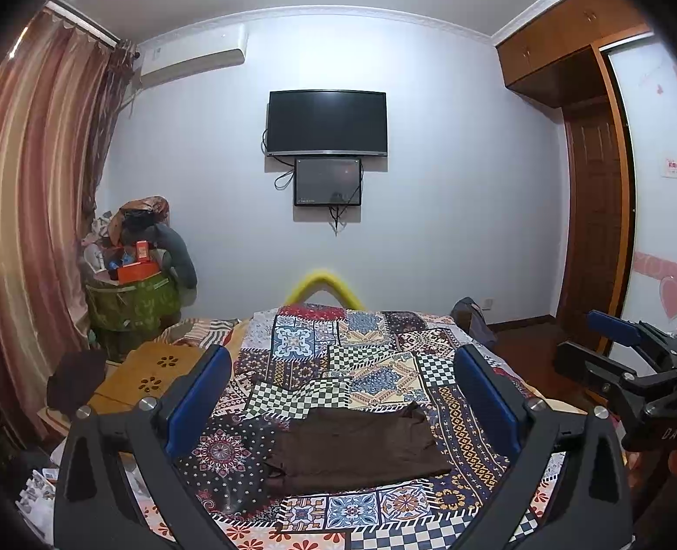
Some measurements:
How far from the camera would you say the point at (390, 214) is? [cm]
163.7

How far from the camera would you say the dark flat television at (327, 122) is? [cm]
140.9

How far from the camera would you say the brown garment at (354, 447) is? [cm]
35.6

